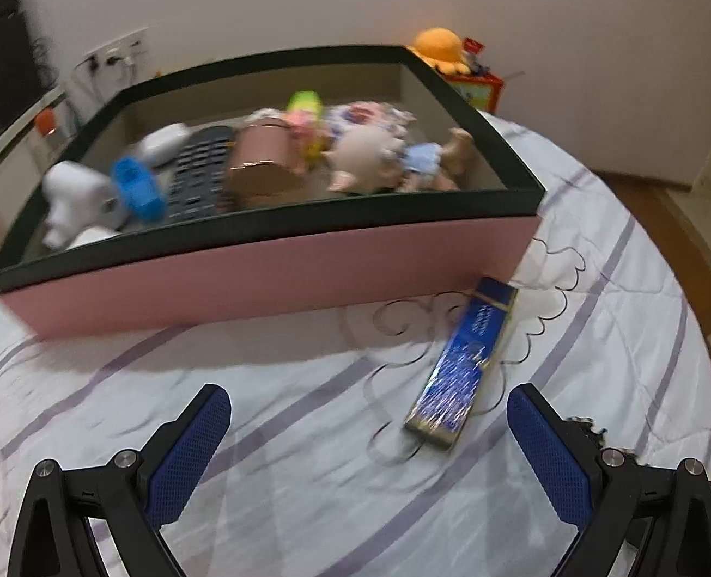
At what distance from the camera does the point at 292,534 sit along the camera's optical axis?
95 millimetres

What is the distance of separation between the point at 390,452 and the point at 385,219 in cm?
8.6

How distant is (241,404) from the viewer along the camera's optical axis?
0.410ft

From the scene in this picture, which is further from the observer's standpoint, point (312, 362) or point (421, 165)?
point (421, 165)

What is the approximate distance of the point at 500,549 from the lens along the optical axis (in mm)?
87

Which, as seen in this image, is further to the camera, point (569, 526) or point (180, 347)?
point (180, 347)

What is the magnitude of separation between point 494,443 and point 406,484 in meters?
0.038

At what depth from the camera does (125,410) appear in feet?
0.388

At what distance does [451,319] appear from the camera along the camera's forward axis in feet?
0.489

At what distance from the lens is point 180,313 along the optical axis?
13.7 cm

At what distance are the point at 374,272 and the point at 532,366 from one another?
8.2 centimetres

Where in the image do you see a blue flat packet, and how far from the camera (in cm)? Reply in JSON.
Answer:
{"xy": [463, 367], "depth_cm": 12.1}

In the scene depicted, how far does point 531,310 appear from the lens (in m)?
0.150

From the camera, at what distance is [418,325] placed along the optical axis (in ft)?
0.483

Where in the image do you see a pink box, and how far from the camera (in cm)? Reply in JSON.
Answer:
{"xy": [276, 270], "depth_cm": 12.8}

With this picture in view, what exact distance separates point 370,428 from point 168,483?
0.252 ft

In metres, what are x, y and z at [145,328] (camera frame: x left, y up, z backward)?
(0.103, -0.019, -0.142)

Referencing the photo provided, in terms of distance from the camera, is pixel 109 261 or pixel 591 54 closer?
pixel 109 261

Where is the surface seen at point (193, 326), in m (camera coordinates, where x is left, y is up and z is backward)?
(0.077, -0.018, -0.146)
